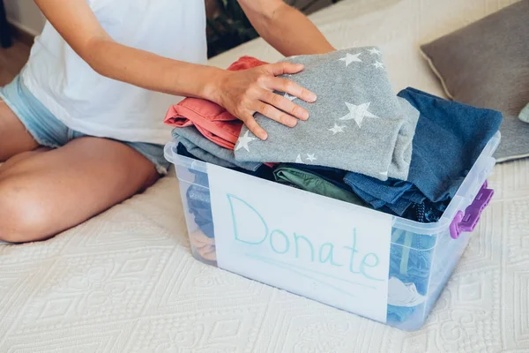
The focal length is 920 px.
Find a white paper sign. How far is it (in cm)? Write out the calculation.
Position in the image: (301, 243)
Edges: (212, 200), (386, 281)
Apparent size = sqrt((386 - 212)^2 + (281 - 200)^2) = 192 px
True size: about 26.8 cm
Distance = focal length * true size / apparent size = 920 * 26.8 / 192 = 128.4 cm
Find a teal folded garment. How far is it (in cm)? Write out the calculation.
Position in the image: (314, 184)
Edges: (274, 170), (364, 203)
Apparent size = sqrt((364 - 274)^2 + (203 - 170)^2) = 96 px
True size: about 12.9 cm
Distance = focal length * true size / apparent size = 920 * 12.9 / 96 = 123.6 cm
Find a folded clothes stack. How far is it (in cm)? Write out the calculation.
Position in the image: (348, 155)
Edges: (166, 121), (465, 174)
Apparent size = sqrt((465 - 166)^2 + (174 - 121)^2) = 304 px
True size: about 40.6 cm
Distance = focal length * true size / apparent size = 920 * 40.6 / 304 = 122.9 cm
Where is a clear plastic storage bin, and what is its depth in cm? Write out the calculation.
Position in the image: (408, 238)
Edges: (183, 206), (466, 244)
Apparent size = sqrt((466 - 183)^2 + (244 - 206)^2) = 286 px
True size: about 39.6 cm
Distance = focal length * true size / apparent size = 920 * 39.6 / 286 = 127.4 cm
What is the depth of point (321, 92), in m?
1.239
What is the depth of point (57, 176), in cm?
155.0
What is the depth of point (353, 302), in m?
1.306
